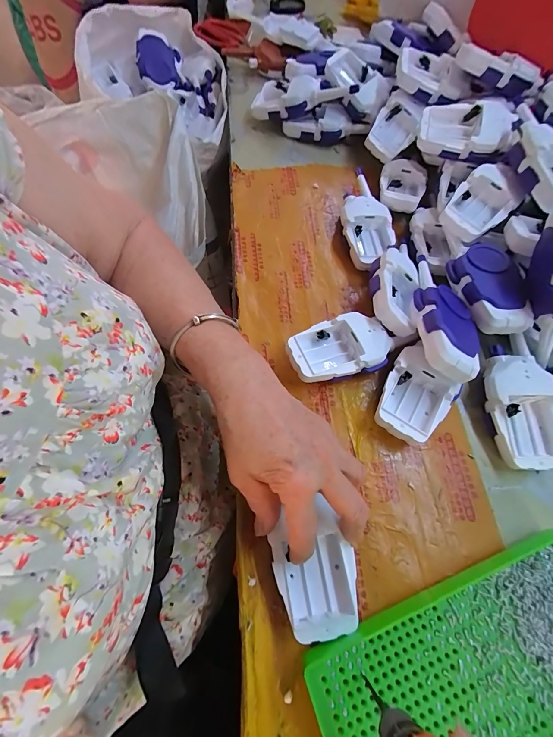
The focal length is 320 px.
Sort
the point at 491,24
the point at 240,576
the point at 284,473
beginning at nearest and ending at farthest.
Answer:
the point at 284,473 → the point at 240,576 → the point at 491,24

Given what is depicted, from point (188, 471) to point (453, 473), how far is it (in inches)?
9.69

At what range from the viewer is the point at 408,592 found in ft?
0.852

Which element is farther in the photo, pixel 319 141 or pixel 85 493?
pixel 319 141

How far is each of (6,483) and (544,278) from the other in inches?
16.94

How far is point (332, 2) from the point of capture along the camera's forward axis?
77.7 cm

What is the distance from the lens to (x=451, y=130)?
410 millimetres

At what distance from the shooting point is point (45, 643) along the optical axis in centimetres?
12.8

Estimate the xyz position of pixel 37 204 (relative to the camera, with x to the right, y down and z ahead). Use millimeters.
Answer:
(-145, -100, 193)

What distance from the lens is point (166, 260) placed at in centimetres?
28.6

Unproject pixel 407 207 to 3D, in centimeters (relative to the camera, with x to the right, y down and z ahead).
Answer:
(17.5, -21.6, 42.7)

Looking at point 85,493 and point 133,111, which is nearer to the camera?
point 85,493

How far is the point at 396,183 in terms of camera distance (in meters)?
0.451

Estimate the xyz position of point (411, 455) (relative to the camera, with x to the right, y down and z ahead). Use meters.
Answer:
(0.130, 0.084, 0.307)

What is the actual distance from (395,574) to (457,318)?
9.35 inches

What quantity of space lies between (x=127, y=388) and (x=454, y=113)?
1.625 ft

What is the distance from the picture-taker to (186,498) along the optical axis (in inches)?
10.46

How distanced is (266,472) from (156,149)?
0.487m

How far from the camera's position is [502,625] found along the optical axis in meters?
0.243

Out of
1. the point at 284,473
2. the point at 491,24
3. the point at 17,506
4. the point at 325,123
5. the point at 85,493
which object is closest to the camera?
the point at 17,506

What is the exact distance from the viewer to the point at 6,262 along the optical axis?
0.151 metres

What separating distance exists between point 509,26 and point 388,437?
0.503 metres

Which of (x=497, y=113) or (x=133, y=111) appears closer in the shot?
(x=497, y=113)
